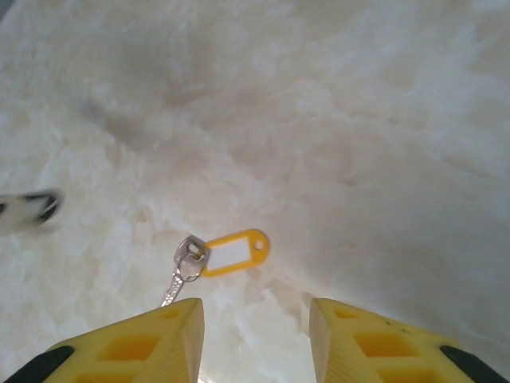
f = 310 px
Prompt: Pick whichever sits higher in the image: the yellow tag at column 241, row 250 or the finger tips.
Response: The yellow tag at column 241, row 250

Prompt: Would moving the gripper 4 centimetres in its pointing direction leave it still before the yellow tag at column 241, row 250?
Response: Yes

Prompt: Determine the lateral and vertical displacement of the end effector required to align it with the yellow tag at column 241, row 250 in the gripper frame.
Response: Left 0.8 centimetres, down 4.2 centimetres

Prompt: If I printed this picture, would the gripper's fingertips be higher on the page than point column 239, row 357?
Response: Yes

